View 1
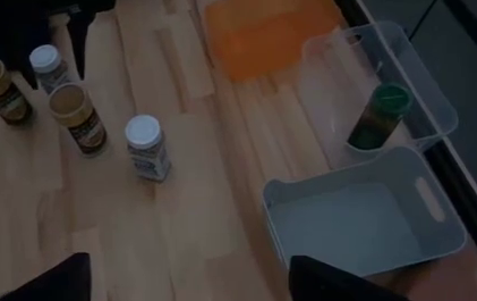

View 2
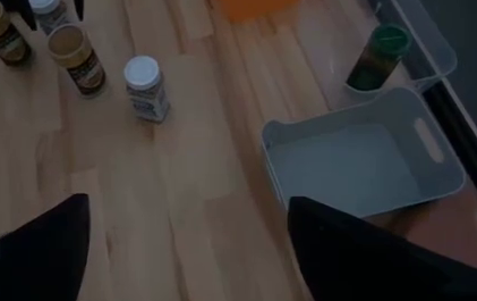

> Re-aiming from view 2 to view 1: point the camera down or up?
up
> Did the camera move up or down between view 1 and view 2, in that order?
down
